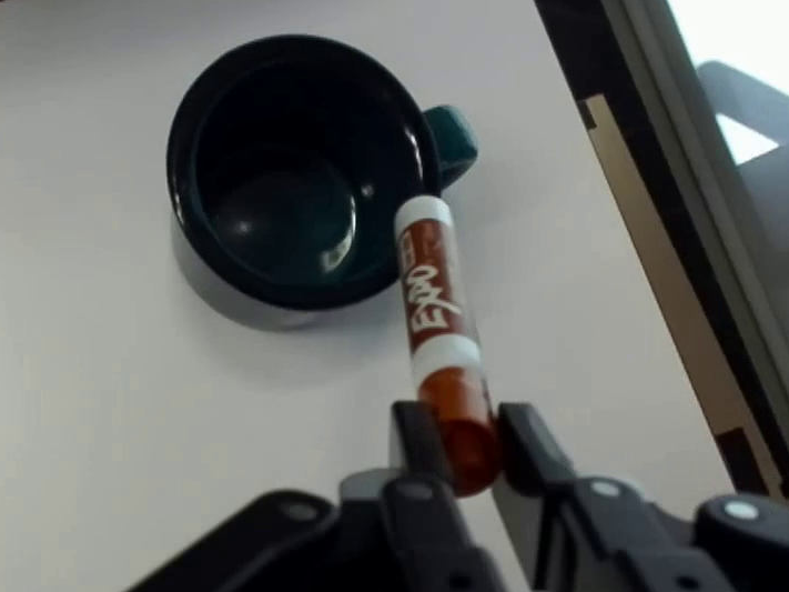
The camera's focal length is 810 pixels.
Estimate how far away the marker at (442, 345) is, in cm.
18.4
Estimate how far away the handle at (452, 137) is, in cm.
33.8
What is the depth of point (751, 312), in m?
1.252
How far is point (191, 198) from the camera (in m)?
0.291
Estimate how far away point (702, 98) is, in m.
1.221
